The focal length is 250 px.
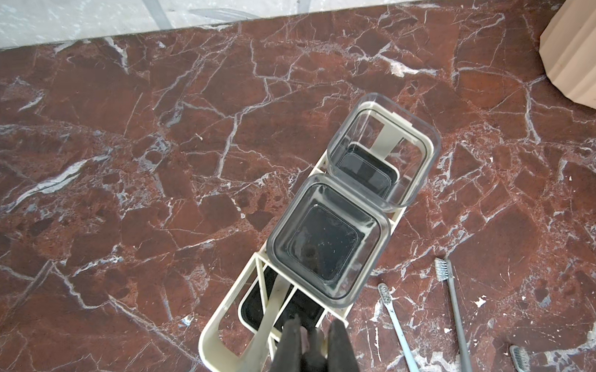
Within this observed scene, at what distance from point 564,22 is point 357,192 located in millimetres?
364

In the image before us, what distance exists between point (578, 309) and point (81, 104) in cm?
65.2

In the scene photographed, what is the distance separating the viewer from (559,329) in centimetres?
25.1

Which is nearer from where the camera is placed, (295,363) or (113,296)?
(295,363)

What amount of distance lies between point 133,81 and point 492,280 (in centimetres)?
50.9

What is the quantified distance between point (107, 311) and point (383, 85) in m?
0.418

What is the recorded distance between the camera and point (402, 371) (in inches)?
9.89

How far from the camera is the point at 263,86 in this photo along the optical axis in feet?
1.114

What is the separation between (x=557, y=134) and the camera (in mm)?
305

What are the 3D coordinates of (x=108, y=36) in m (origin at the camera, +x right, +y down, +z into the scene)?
(-0.264, -0.196, 0.374)

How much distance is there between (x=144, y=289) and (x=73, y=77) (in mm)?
282

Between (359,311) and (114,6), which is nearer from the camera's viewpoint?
(359,311)

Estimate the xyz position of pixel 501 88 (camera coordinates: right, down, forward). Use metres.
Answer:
(0.283, -0.126, 0.324)

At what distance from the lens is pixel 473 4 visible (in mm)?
357

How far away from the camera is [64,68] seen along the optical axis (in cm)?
35.9

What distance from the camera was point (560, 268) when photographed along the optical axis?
26.6 centimetres

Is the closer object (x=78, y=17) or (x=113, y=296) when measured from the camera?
(x=113, y=296)

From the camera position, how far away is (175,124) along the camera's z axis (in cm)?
33.2

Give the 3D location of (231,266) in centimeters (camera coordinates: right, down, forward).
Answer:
(-7.5, 8.7, 28.7)

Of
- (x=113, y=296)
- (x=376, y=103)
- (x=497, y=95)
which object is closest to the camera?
(x=376, y=103)

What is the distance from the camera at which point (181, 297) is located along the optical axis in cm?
28.2

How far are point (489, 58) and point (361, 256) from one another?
0.347m

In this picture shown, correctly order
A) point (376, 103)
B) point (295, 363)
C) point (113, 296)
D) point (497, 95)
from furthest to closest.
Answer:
point (497, 95) > point (113, 296) > point (376, 103) > point (295, 363)
